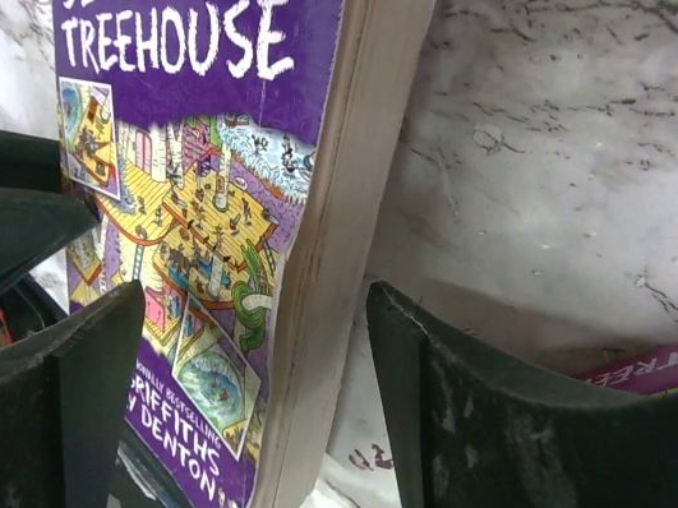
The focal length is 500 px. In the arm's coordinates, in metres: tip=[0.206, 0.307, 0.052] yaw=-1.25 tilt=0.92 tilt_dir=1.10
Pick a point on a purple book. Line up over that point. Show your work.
Purple book: at (197, 26)
Spot straight below the gripper: (253, 293)
Error right in the image ≈ -0.007 m
Error up in the image ≈ 0.074 m
Image right, in the arm's axes = (cos(yaw), sin(yaw)) = (cos(-1.25), sin(-1.25)) = (0.315, -0.949)
Image up, in the arm's axes = (-sin(yaw), cos(yaw)) = (0.949, 0.315)
Move = error right × image right + error up × image up = -0.007 × (0.315, -0.949) + 0.074 × (0.949, 0.315) = (0.068, 0.030) m
New position = tip + move = (0.206, 0.307) + (0.068, 0.030) = (0.274, 0.337) m
Distance to move = √(0.068² + 0.030²) = 0.074 m
Lined up to begin with (within 0.02 m)? 0.074 ≥ 0.02, so no
